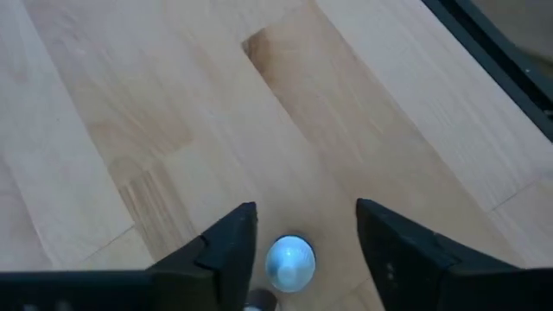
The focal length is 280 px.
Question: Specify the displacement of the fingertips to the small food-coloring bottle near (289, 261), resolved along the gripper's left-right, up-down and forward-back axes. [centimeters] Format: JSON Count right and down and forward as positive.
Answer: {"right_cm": -0.7, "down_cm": 0.5, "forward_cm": -2.5}

